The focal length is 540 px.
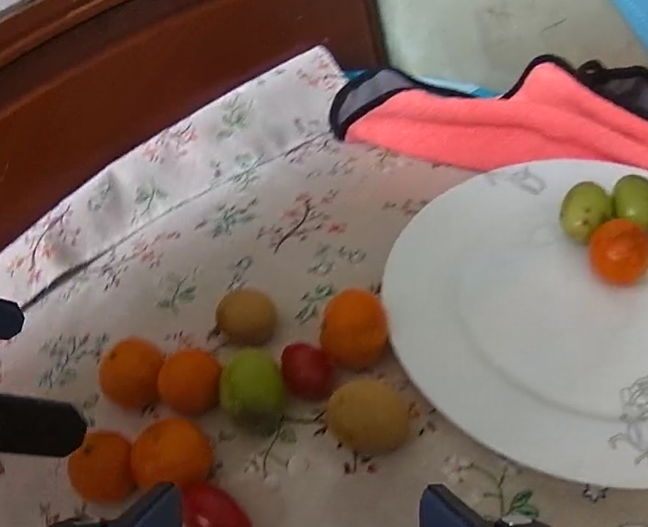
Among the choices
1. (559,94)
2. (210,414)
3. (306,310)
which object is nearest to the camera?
(210,414)

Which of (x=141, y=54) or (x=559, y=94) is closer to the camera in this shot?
(x=559, y=94)

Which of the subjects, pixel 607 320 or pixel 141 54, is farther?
pixel 141 54

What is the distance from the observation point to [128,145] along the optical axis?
39.7cm

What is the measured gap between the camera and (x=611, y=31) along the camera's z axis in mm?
320

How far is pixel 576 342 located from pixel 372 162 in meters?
0.198

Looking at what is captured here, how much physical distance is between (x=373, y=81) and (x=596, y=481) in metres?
0.328

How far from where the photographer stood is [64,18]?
0.316 metres

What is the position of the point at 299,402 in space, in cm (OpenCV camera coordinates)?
(-1.0, 5.8, 22.4)

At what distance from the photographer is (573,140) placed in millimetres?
304

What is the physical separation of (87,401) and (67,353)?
0.045 meters

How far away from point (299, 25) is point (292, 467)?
0.381 meters

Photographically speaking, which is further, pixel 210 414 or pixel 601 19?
pixel 601 19

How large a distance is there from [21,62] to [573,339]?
0.371 meters

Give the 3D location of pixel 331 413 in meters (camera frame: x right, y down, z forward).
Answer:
(0.003, 0.055, 0.198)

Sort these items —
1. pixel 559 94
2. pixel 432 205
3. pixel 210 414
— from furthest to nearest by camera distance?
pixel 559 94 > pixel 432 205 > pixel 210 414

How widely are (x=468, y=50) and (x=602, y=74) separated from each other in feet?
0.564

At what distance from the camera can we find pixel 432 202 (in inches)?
11.44

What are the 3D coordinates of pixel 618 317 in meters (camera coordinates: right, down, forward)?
(0.130, 0.019, 0.218)

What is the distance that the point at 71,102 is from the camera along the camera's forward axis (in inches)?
14.06

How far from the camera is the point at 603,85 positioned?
0.299 m

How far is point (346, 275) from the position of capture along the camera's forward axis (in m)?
0.281

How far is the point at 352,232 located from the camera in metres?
0.308
